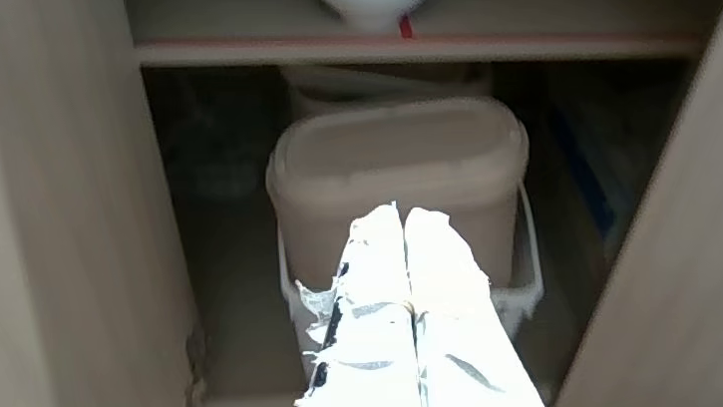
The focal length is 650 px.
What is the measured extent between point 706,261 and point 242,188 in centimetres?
68.7

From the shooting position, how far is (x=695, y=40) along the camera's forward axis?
1.848 ft

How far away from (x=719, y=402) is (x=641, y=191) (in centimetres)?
36.5

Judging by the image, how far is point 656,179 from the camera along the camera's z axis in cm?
50.7

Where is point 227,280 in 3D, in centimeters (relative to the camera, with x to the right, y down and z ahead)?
(-18.7, 10.8, 88.8)

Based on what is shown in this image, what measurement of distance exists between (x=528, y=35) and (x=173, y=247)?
0.365m

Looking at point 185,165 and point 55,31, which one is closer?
point 55,31

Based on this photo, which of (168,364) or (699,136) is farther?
(168,364)

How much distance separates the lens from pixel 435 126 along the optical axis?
0.619m

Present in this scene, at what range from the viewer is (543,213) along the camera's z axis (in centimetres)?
88.5

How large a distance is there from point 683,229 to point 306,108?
15.48 inches

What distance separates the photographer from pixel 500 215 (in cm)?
60.1

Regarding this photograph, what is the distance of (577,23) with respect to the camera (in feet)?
1.897

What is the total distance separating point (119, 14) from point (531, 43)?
326mm

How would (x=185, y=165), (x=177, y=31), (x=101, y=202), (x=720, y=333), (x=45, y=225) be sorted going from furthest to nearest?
(x=185, y=165) → (x=720, y=333) → (x=177, y=31) → (x=101, y=202) → (x=45, y=225)

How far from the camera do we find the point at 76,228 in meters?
0.385

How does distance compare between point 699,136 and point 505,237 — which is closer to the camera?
point 699,136

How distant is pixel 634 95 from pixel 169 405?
26.63 inches

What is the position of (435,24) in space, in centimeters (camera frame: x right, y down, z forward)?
(6.2, -15.2, 57.3)

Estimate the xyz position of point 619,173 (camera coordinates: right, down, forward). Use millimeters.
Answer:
(292, -34, 746)

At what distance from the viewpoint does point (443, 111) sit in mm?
636

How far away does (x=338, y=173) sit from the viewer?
585 mm

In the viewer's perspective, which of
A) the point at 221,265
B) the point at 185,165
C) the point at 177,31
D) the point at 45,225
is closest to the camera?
the point at 45,225
